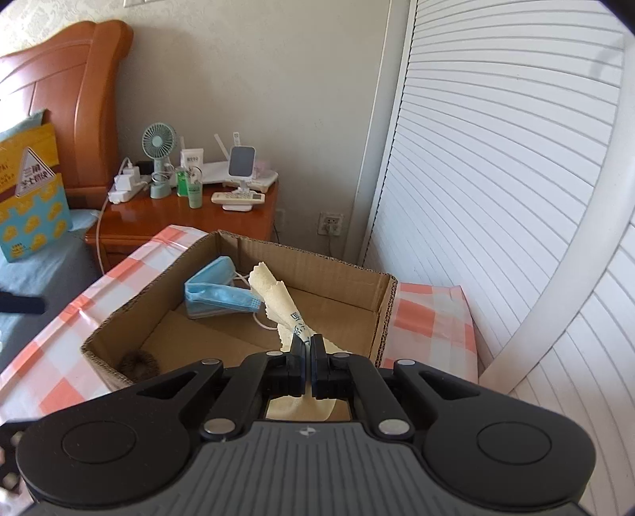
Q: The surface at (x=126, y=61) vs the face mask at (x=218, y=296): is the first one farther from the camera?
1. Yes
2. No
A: 1
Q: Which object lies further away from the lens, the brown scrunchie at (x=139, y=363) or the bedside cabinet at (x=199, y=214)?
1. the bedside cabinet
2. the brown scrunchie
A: 1
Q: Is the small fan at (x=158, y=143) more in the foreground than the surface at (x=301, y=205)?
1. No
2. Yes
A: 2
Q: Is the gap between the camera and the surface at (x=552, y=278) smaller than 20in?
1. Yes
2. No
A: 1
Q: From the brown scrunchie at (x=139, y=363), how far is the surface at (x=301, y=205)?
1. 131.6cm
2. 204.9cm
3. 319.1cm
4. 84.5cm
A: 4
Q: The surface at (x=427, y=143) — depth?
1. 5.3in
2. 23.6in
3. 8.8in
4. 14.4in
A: 2
